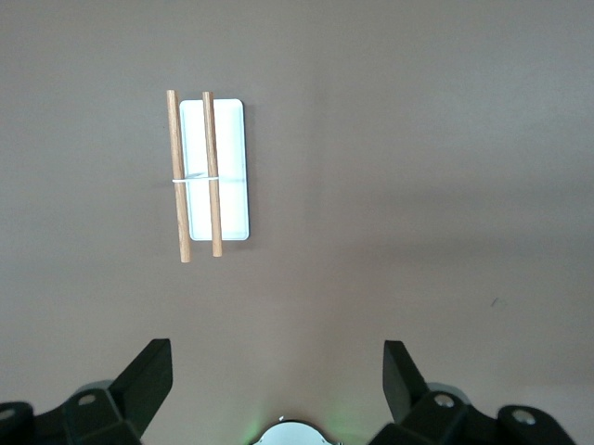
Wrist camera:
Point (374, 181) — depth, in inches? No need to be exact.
25 in
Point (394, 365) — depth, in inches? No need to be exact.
5 in
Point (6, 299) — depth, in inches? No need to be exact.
27 in
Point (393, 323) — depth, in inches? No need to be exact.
27 in
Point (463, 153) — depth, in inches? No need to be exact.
24 in
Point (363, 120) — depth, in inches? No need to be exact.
24 in
